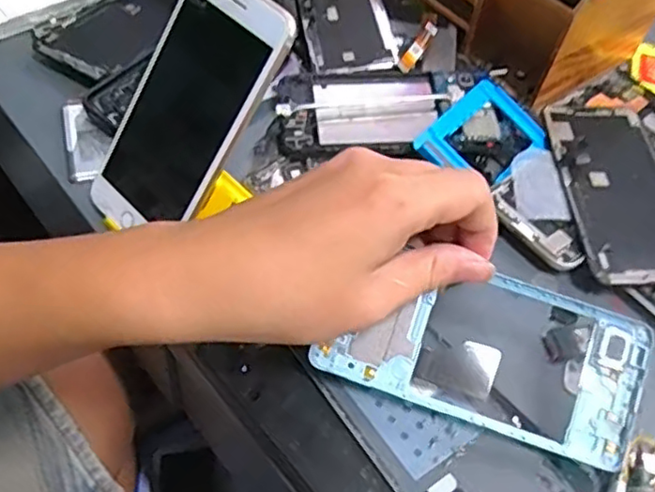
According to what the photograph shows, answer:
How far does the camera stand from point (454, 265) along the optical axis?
11.80 inches

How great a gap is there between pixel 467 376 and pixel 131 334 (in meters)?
0.158

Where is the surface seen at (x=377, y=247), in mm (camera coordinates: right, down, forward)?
(21, 1, 261)

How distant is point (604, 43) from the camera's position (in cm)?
50.0

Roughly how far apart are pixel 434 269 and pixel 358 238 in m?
0.054

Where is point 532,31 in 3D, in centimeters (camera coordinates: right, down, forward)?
(14.9, -15.6, 46.4)

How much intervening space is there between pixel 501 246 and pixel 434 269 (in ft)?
0.400

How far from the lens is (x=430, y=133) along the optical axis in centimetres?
43.5

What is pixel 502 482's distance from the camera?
0.297 m

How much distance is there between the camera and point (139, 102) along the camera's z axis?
367 mm

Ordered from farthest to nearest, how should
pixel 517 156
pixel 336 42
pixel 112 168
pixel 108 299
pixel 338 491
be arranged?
1. pixel 336 42
2. pixel 517 156
3. pixel 112 168
4. pixel 338 491
5. pixel 108 299

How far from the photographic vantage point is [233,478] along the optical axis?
74.4cm

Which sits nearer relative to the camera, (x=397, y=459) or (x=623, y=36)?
(x=397, y=459)

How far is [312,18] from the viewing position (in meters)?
0.505

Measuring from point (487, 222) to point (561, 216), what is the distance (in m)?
0.135

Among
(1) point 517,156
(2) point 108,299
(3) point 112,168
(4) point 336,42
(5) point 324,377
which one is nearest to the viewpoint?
(2) point 108,299

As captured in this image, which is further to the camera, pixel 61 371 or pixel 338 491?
pixel 61 371

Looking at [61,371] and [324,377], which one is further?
[61,371]

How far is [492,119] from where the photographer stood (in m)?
0.449

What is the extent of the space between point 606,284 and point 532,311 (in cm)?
4.8

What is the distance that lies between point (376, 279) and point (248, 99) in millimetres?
121

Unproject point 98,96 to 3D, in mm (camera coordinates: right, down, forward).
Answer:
(-154, -100, 427)

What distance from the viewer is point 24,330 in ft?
0.878
